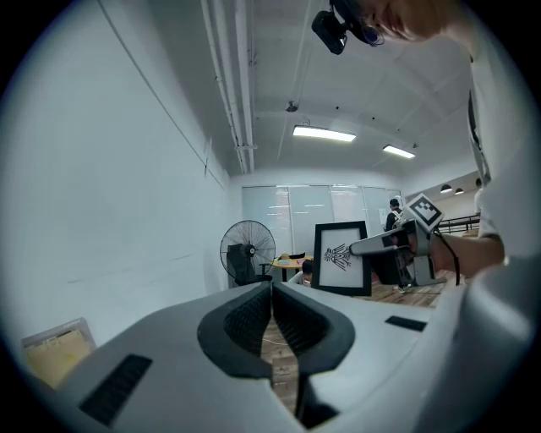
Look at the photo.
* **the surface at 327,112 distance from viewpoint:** 2.2m
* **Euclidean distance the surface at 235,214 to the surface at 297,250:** 1.7m
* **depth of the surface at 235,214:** 2.8m
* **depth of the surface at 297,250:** 2.8m
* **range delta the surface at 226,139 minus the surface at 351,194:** -0.5m
